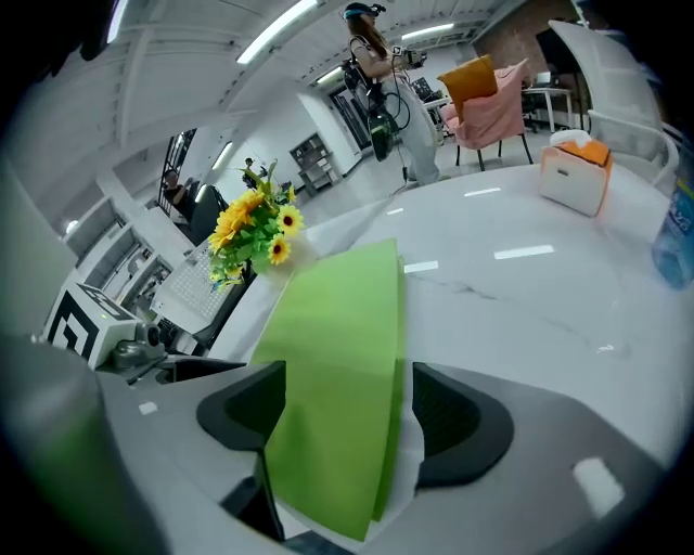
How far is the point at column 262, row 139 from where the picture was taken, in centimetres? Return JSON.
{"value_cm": 310.9}

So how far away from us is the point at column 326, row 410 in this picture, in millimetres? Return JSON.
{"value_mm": 94}

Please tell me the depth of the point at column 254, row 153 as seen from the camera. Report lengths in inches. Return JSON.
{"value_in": 134.0}

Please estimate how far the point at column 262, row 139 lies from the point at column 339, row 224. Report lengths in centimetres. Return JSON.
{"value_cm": 495.5}

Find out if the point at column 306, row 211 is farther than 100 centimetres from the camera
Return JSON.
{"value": true}

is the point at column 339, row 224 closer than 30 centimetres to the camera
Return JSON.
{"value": false}

